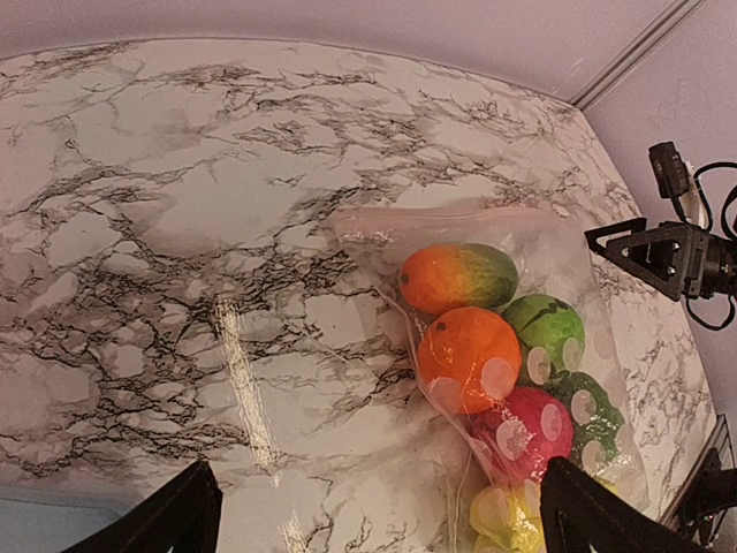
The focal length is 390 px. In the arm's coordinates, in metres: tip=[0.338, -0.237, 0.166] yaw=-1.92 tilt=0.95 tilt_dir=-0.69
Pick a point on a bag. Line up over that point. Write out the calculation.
Bag: at (495, 290)
Where the gripper would land: (275, 466)
Offset right in the picture ≈ 0.144 m
Offset up in the picture ≈ 0.124 m
Picture right, in the arm's axes = (cos(yaw), sin(yaw)) = (cos(-1.92), sin(-1.92)) = (-0.342, -0.940)
Picture up, in the arm's axes = (-sin(yaw), cos(yaw)) = (0.940, -0.342)
Move = offset right × picture right + offset up × picture up = 0.144 × (-0.342, -0.940) + 0.124 × (0.940, -0.342) = (0.067, -0.178) m
Goal = tip + move = (0.338, -0.237) + (0.067, -0.178) = (0.405, -0.415) m
Length of the move = √(0.067² + (-0.178)²) = 0.190 m
Lined up already (within 0.02 m)? 0.190 ≥ 0.02, so no
